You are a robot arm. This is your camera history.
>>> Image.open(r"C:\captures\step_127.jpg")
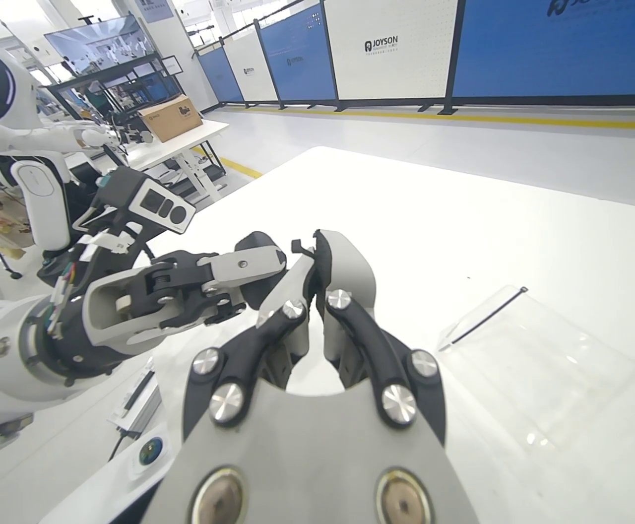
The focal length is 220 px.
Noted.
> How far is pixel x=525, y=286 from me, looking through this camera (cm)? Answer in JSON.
{"value_cm": 25.4}
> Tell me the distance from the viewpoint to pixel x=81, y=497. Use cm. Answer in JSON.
{"value_cm": 45.0}
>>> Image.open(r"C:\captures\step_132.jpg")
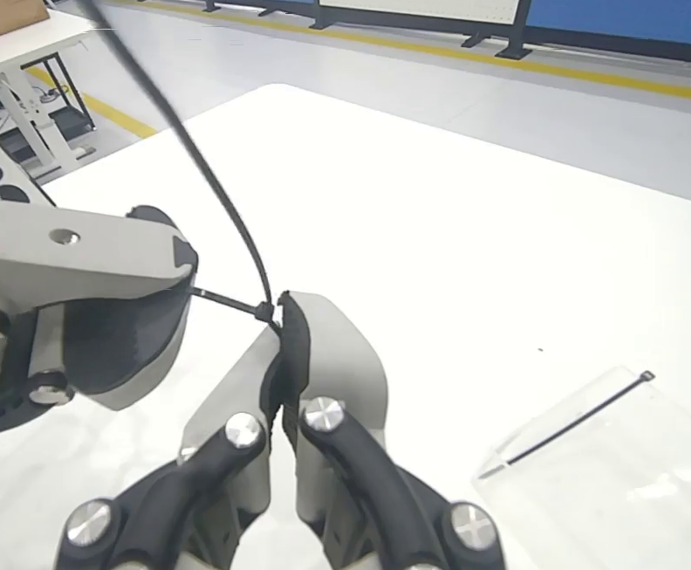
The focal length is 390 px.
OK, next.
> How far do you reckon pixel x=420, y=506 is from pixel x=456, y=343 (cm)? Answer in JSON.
{"value_cm": 22.5}
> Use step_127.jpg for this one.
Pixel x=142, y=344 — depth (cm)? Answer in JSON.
{"value_cm": 14.8}
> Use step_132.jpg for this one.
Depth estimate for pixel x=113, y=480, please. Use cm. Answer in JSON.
{"value_cm": 22.3}
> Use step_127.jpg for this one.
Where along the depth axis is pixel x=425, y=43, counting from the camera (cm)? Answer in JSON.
{"value_cm": 179.5}
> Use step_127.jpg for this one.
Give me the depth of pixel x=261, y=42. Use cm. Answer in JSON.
{"value_cm": 290.1}
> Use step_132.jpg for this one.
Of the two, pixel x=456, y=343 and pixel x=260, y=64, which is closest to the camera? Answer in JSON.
{"value": "pixel x=456, y=343"}
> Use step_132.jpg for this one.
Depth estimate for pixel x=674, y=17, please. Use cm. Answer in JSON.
{"value_cm": 172.2}
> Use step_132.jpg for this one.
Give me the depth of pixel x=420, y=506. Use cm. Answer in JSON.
{"value_cm": 6.9}
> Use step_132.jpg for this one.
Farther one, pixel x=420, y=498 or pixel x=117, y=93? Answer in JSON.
{"value": "pixel x=117, y=93"}
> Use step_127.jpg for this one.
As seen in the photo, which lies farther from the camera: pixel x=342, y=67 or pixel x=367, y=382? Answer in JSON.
{"value": "pixel x=342, y=67"}
